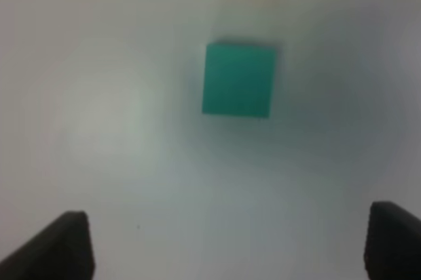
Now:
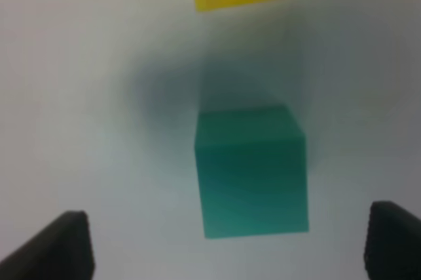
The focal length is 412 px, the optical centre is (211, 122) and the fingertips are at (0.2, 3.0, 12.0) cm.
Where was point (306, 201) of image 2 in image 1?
[268, 98]
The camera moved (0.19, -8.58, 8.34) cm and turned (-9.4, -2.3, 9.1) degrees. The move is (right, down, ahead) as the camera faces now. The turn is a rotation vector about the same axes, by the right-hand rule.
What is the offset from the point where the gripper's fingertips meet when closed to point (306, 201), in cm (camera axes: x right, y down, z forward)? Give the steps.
In image 1: (268, 98)
Lens distortion: small
With the camera's turn undone = (268, 98) rotated by (9.4, 2.3, -9.1) degrees = (276, 18)
Parallax in y = 18 - 201 = -183 px
Pixels from centre = 18 - 122 = -104 px
Depth = (focal length * move down - pixels from centre * move ahead) / parallax = (412 * (-8.58) - (-104) * 8.34) / (-183) = (-3534.96 - (-867.36)) / (-183) = -2667.6 / (-183) = 14.6 cm
Right of the camera = (x - centre x) * depth / focal length = (306 - 211) * 14.6 / 412 = 3.4 cm
Down from the camera = (y - centre y) * depth / focal length = (201 - 122) * 14.6 / 412 = 2.8 cm
Offset = (right, down, depth) - fingertips = (3.4, 2.8, 14.6) - (0.2, 3.0, 12.0) = (3.2, -0.2, 2.6) cm
Between the fingers? no
